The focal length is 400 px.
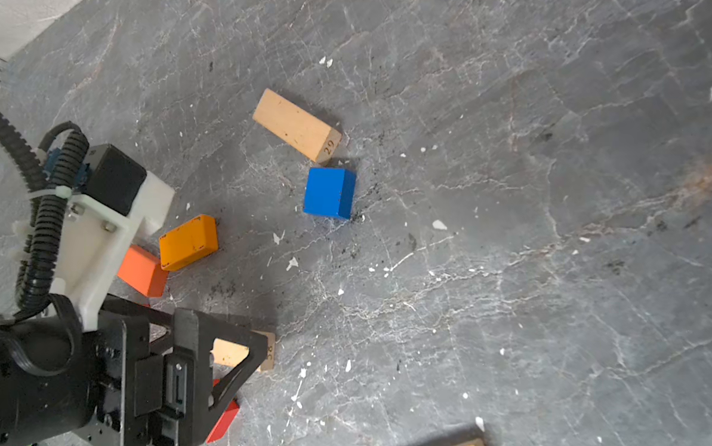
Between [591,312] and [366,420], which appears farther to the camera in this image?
[366,420]

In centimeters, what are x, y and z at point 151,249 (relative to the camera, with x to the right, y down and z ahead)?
(-19.6, 2.5, 37.8)

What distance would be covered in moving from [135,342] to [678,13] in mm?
302

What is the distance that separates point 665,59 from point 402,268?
163mm

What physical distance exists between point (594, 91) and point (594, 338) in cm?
11.7

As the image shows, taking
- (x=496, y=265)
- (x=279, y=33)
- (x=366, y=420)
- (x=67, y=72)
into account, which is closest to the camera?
(x=496, y=265)

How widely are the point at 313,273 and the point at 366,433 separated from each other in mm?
104

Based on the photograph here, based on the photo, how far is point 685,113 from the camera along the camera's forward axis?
194 millimetres

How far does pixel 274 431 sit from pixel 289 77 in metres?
0.251

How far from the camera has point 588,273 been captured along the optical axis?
0.656 feet

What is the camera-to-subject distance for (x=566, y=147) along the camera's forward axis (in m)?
0.216

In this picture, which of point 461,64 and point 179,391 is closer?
point 179,391

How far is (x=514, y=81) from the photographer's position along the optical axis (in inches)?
9.27

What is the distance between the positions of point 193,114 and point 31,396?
0.870 feet

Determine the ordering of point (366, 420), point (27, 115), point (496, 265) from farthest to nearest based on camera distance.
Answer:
point (27, 115)
point (366, 420)
point (496, 265)

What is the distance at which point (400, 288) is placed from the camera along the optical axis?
247mm

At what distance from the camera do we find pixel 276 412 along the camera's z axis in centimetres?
27.7

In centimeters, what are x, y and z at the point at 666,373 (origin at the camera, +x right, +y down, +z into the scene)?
(13.8, 6.3, 17.8)

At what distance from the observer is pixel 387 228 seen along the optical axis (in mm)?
259

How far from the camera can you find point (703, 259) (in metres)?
0.180

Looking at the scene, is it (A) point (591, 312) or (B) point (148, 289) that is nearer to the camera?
(A) point (591, 312)

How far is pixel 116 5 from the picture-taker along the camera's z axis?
488 mm

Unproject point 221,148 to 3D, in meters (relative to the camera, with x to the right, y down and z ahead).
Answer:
(-0.119, -0.059, 0.352)
